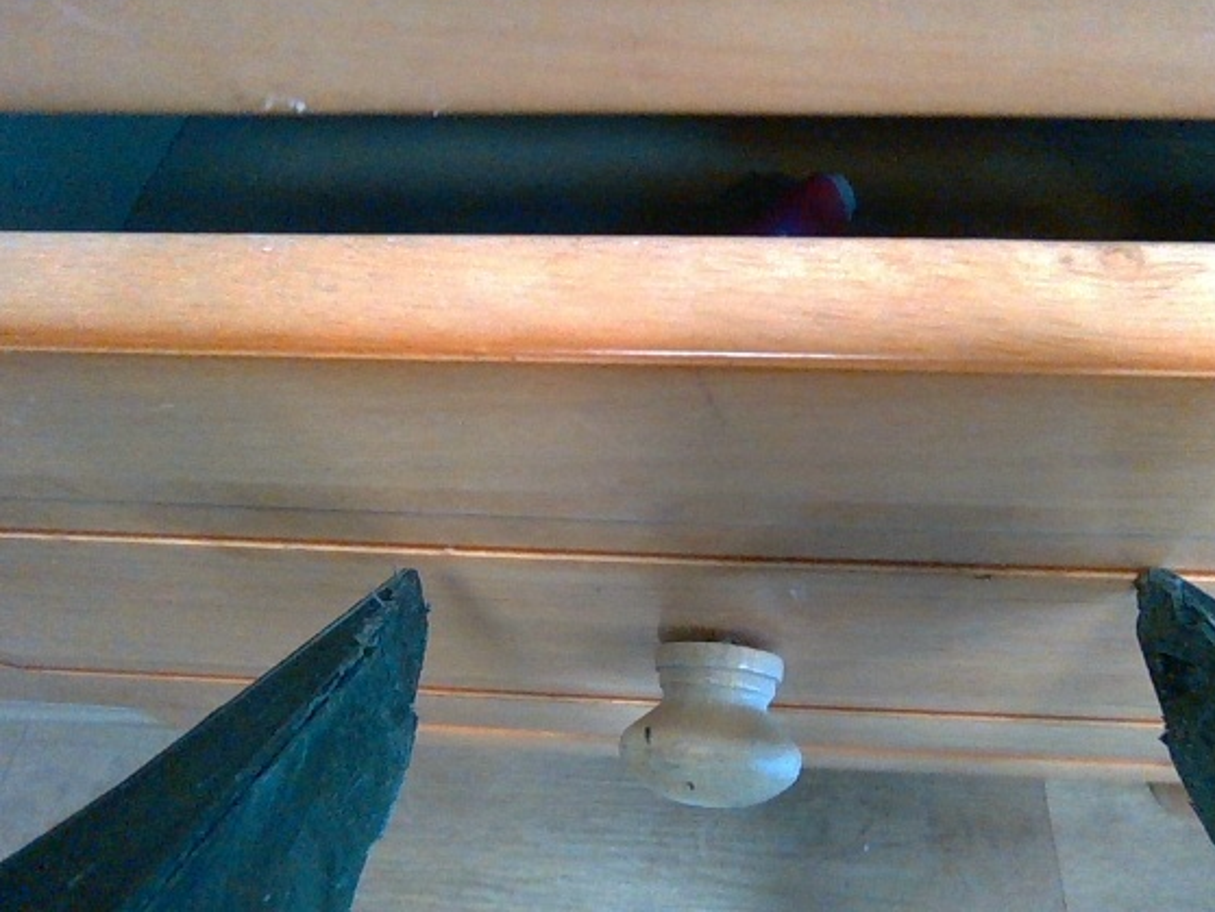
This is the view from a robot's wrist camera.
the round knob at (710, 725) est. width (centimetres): 2.1
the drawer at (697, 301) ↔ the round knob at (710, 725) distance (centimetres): 7.0
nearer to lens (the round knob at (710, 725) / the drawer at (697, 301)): drawer
